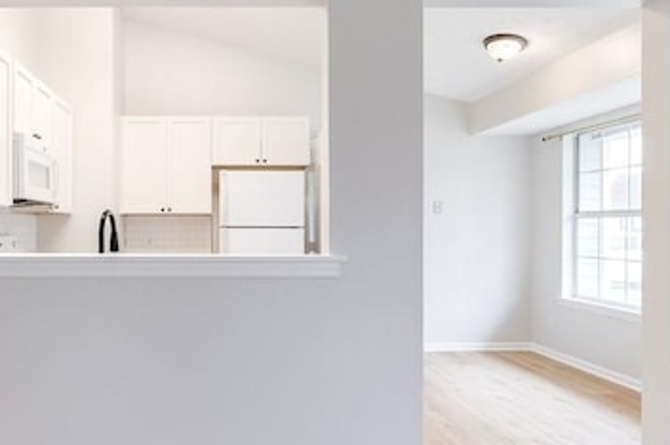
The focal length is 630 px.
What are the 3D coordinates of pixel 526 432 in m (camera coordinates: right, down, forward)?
(1.10, 1.25, 3.95)

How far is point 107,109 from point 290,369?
358 centimetres

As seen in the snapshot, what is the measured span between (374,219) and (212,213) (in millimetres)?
3380

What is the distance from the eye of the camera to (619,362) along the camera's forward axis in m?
5.42

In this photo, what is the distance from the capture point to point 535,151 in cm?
668

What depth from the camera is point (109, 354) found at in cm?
210

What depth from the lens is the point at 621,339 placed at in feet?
17.7

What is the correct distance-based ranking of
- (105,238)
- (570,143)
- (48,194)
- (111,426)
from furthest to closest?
(570,143) > (105,238) > (48,194) > (111,426)

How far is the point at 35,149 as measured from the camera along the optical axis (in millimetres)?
3663

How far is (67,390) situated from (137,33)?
4.42m

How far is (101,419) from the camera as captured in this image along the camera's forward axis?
208 centimetres

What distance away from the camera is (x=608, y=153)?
19.2 feet

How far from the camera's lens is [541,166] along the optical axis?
6.60 metres

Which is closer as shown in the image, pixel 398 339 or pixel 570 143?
pixel 398 339

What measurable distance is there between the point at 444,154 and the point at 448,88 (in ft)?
2.32

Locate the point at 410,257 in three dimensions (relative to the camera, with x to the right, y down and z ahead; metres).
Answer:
(0.25, 0.12, 2.28)

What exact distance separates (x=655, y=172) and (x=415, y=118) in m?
0.90

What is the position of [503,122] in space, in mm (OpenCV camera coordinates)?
(1443, -878, 5971)

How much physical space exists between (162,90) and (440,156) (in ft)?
9.24

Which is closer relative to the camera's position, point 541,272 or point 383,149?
point 383,149

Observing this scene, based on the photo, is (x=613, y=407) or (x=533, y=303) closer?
(x=613, y=407)

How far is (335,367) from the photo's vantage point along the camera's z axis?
223cm

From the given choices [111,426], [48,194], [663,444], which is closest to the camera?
[111,426]
